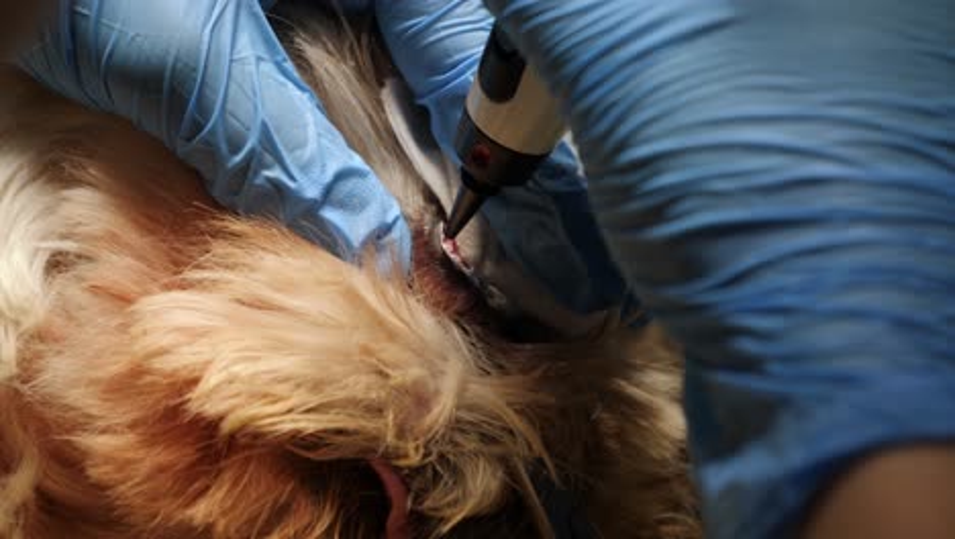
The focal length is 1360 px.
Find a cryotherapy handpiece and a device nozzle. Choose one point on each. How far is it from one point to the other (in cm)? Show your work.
Cryotherapy handpiece: at (500, 129), depth ≈ 35.5 cm
Device nozzle: at (462, 211), depth ≈ 39.1 cm
Offset in the image plane ≈ 2.2 cm
Depth offset = 39.1 − 35.5 = 3.6 cm
Straight-line distance = √(offset in the image plane² + depth offset²) = √(2.2² + 3.6²) = 4.2 cm
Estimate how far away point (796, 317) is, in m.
0.262
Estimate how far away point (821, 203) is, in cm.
26.5
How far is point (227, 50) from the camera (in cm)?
39.0
